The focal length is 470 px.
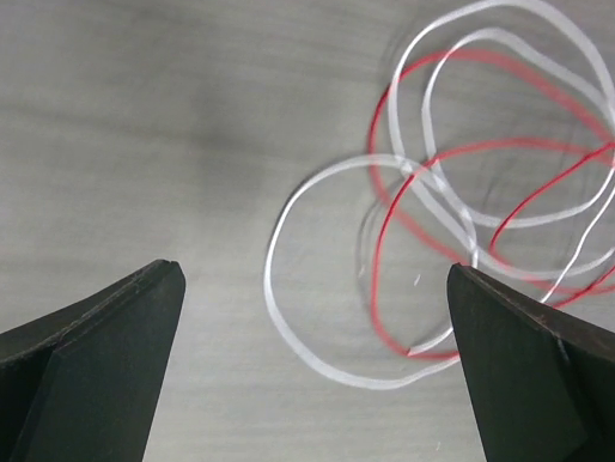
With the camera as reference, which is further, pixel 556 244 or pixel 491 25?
pixel 556 244

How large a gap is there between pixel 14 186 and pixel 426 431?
0.868ft

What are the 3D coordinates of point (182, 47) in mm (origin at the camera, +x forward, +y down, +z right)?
(193, -76, -51)

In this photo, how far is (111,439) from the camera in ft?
0.338

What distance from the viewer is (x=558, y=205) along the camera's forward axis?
26.9cm

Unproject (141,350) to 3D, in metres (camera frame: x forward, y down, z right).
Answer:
(0.119, 0.030, -0.041)

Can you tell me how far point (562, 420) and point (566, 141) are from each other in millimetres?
220

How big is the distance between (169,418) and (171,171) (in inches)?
5.08

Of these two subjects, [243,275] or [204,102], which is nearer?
[204,102]

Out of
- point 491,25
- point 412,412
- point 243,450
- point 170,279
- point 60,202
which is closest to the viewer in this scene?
point 170,279

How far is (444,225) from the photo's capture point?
0.829 ft

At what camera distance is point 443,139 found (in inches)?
9.30

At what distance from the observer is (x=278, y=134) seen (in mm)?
214

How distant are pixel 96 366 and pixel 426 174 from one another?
0.611 feet

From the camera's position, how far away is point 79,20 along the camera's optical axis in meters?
0.181

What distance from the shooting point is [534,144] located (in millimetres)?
252

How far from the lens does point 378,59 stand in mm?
215
